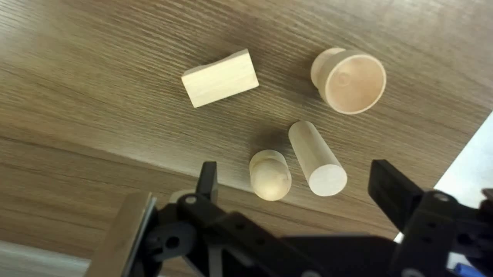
[request] Which would be the incorrect pick if the instruction was 'take the one on the right in this view', the arched block at column 220, row 79 or the cup?
[reply] the arched block
[request] If the arched block at column 220, row 79 stays put and the cup is nudged sideways toward it, is the cup nudged left or right?
[reply] left
